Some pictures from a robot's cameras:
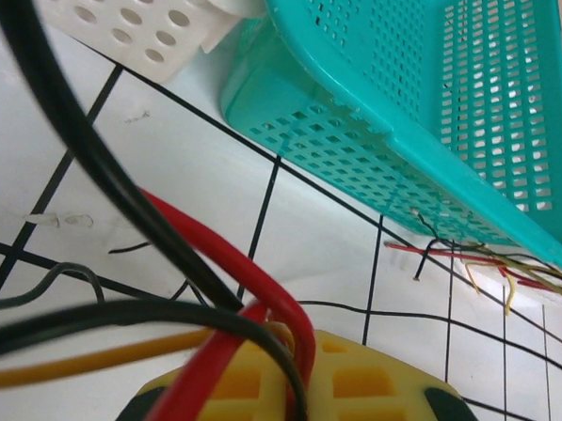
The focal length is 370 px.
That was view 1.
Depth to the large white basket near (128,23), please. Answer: The large white basket near (128,23) has a depth from the camera of 15.3 centimeters.
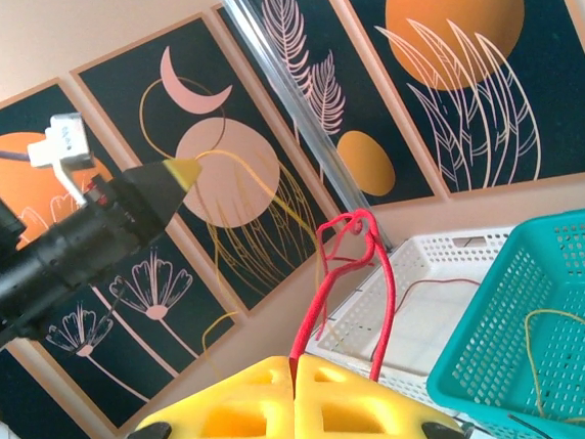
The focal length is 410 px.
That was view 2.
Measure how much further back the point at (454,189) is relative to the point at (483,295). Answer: The depth gap between the point at (483,295) and the farther point at (454,189) is 30.6 centimeters.
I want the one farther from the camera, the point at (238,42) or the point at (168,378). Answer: Ranking the point at (238,42) and the point at (168,378) by depth, the farther comes out as the point at (238,42).
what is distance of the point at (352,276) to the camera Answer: From the viewpoint of this photo, the point at (352,276) is 105.8 centimeters away.
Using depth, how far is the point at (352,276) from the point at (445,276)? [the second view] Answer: The vector from the point at (352,276) to the point at (445,276) has a length of 29.8 centimeters.
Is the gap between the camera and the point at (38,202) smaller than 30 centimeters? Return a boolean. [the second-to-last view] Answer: True
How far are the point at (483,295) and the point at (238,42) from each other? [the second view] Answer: From the point at (483,295) to the point at (238,42) it is 77.4 centimeters.
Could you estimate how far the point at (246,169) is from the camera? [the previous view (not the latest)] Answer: From where the picture was taken, the point at (246,169) is about 21.5 centimeters away.
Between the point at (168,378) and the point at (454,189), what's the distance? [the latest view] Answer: The point at (168,378) and the point at (454,189) sit about 71.0 centimeters from each other.
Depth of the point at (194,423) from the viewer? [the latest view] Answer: The point at (194,423) sits 6.3 centimeters from the camera.
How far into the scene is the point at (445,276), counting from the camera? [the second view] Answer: The range from the camera to the point at (445,276) is 79.9 centimeters.
